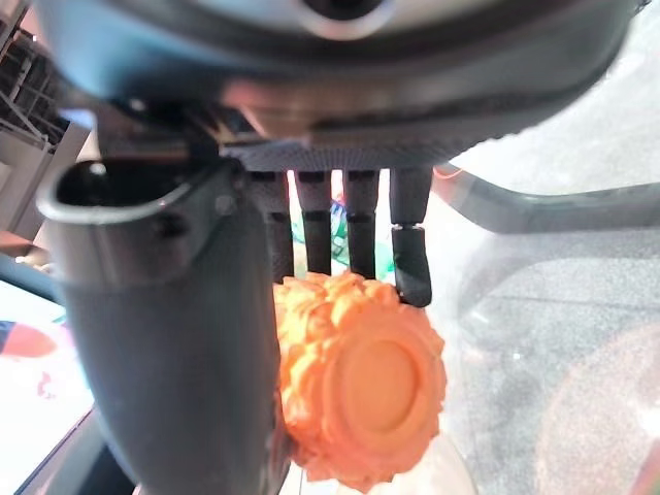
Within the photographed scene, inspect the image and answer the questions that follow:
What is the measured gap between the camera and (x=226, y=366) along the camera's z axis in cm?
6.6

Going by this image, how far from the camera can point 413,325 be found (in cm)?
12.7

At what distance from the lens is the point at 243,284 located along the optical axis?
6.6cm

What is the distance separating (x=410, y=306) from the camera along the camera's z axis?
135mm

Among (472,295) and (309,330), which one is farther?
(472,295)

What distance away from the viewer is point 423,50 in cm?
5.2

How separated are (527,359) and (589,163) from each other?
1.265 ft

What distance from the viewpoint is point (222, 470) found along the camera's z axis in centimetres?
6.8

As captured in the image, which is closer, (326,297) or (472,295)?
(326,297)

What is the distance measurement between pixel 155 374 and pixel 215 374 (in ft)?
0.037

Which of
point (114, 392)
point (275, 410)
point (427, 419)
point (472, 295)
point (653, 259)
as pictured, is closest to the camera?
point (114, 392)

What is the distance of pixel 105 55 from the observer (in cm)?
5.6

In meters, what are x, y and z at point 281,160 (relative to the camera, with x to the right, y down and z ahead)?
(-0.012, -0.024, 0.078)

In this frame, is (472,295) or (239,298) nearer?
(239,298)

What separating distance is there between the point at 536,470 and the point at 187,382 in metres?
0.560

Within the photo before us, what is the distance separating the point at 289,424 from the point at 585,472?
488 mm

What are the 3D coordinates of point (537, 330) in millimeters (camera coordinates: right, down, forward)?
(353, 126, 527)

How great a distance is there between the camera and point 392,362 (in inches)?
4.80

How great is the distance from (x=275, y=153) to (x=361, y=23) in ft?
0.099

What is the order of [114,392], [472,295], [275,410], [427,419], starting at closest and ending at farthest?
[114,392], [275,410], [427,419], [472,295]

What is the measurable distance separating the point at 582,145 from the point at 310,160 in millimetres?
756

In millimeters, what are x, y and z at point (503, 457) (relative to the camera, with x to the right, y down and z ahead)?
(268, 311, 477)

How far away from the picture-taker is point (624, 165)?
0.525m
